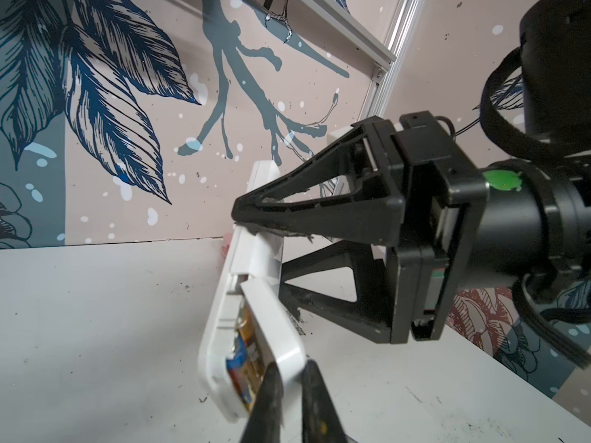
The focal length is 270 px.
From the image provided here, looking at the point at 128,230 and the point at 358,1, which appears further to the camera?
the point at 358,1

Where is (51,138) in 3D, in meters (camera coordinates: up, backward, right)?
(0.098, -0.334, -0.308)

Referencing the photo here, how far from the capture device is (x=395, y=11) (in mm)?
607

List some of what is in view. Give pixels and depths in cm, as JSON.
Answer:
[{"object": "held-up remote control", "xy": [254, 253], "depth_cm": 12.1}]

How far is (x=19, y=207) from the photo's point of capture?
0.336m

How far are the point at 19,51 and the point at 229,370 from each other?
1.341 ft

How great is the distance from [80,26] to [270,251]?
380mm

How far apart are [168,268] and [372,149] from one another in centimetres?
34.7

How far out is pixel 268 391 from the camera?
3.07 inches

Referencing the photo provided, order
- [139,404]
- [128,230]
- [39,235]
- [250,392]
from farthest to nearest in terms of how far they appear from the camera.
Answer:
[128,230], [39,235], [139,404], [250,392]

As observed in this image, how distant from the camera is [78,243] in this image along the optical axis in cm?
39.1

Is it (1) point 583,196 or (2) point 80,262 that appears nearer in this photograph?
(1) point 583,196

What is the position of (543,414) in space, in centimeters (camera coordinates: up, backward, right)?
(-23.6, -36.5, 32.2)

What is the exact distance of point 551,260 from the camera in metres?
0.113

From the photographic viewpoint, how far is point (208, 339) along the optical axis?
97 millimetres

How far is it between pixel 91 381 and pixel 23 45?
1.113 feet

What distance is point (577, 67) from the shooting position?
11.8 centimetres

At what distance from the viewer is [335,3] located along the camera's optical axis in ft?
1.472
